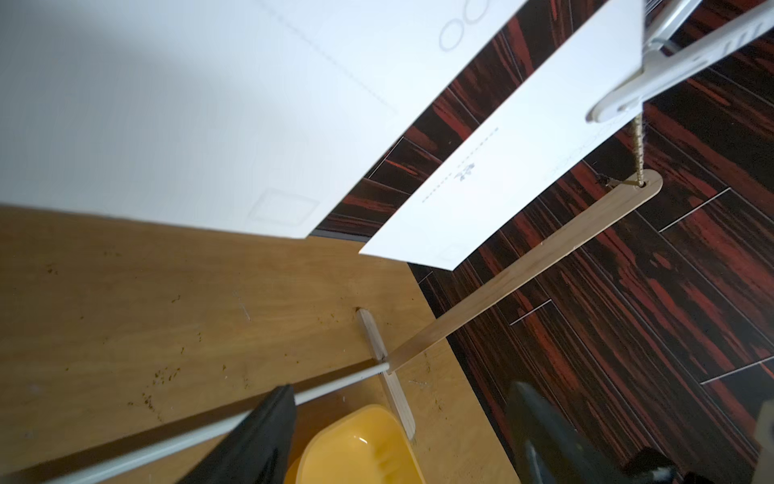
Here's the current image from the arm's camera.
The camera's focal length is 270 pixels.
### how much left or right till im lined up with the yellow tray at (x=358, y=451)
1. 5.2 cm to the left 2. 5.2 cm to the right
1

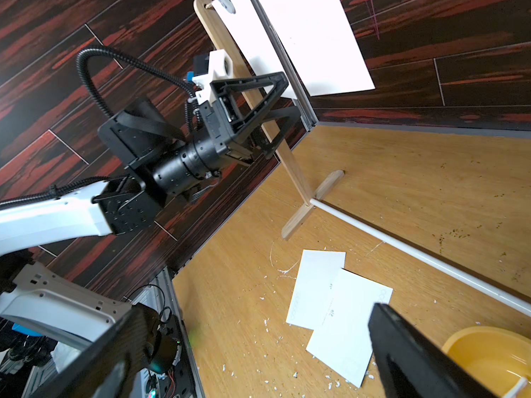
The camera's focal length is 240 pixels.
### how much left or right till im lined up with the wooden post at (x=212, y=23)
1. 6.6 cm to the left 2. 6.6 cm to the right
1

